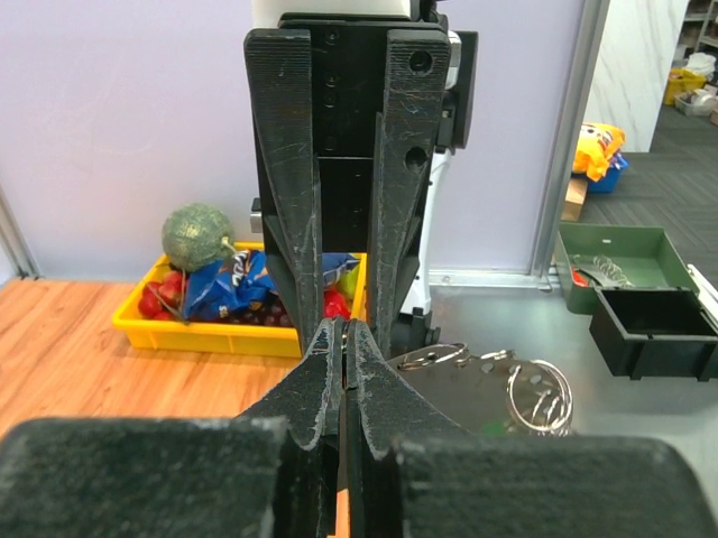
How far does the camera sit from the green tray @ (617, 252)?
0.92 metres
How far is the spot at pixel (140, 289) from where the picture was taken?
0.78 metres
From where this photo was taken, how far away is the spot at pixel (650, 91)?
3.48 metres
So how far is the green tray @ (617, 252) from the spot at pixel (705, 98)?
4.39 metres
What is the direct line distance between the spot at pixel (696, 33) and the spot at pixel (636, 83)?
1.92 metres
